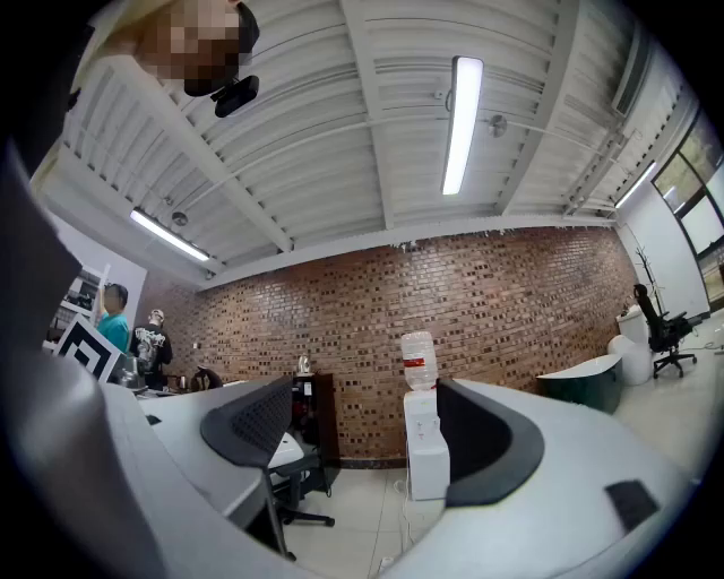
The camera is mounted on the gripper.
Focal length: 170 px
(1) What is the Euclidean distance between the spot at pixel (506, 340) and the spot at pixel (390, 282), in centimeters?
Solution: ~143.8 cm
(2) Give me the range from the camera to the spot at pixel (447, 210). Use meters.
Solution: Its depth is about 2.188 m.
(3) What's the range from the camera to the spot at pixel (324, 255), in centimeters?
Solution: That's 223.7 cm.
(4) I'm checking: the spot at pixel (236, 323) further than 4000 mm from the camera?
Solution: Nope.
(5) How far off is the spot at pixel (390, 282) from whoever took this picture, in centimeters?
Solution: 193.5 cm or so.
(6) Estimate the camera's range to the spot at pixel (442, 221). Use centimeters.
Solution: Close to 214.0 cm.
